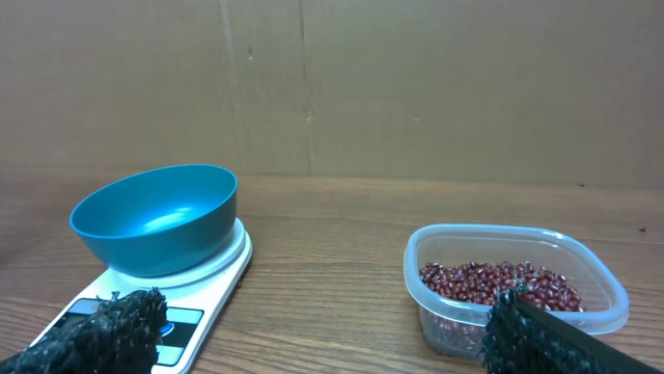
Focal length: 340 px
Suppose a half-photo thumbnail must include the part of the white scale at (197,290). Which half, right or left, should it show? Left
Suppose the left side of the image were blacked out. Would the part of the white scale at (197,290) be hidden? Yes
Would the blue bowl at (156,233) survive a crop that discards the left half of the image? No
